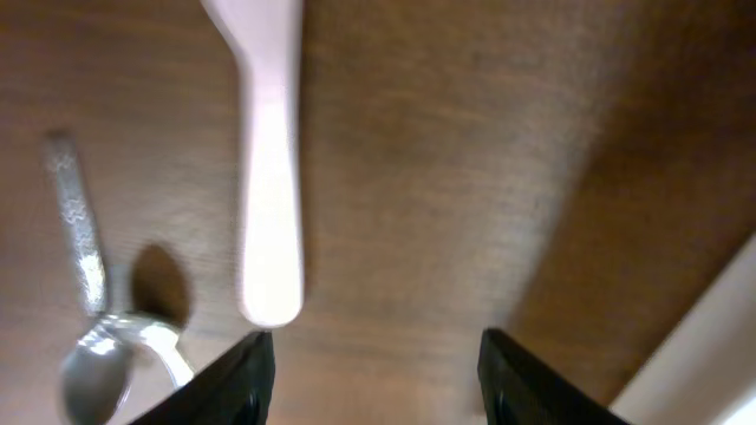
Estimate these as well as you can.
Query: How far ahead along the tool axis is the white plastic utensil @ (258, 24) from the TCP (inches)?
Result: 1.5 in
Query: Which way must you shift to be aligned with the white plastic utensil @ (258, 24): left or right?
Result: left
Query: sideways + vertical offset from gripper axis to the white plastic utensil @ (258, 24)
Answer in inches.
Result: 1.2 in left, 2.9 in up
